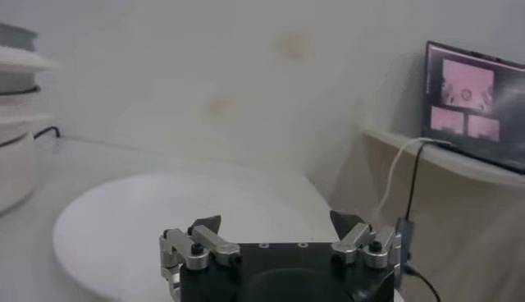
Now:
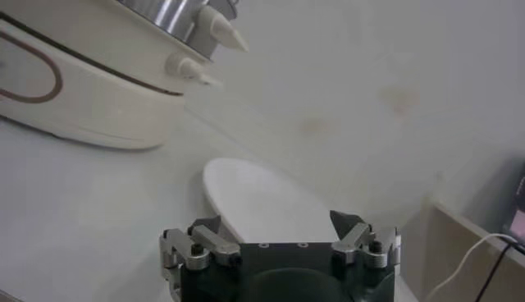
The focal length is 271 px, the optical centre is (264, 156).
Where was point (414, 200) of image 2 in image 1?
[344, 135]
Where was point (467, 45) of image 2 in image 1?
out of view
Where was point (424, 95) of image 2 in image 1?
[311, 31]
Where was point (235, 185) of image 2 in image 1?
[122, 209]
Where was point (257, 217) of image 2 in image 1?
[148, 233]
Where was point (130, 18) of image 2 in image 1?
out of view
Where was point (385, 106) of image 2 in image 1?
[278, 57]
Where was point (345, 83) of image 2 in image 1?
[229, 49]
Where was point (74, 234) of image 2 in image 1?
out of view
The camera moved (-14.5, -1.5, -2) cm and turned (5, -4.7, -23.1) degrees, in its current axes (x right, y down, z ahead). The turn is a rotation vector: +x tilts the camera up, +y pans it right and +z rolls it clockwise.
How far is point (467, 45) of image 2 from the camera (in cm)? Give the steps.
Match in image 1: out of view, so can't triangulate
Depth: about 66.9 cm
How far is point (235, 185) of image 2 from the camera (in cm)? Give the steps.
Match in image 1: (122, 209)
Lens distortion: small
Corrected for the turn = (122, 209) rotated by (-5, 4.7, 23.1) degrees = (134, 176)
Parallax in x = 134 - 235 = -101 px
Pixels from centre = 134 - 264 = -130 px
Depth = (focal length * move right - pixels from centre * move ahead) / parallax = (271 * (-14.5) - (-130) * (-2)) / (-101) = (-3929.5 - 260) / (-101) = -4189.5 / (-101) = 41.5 cm
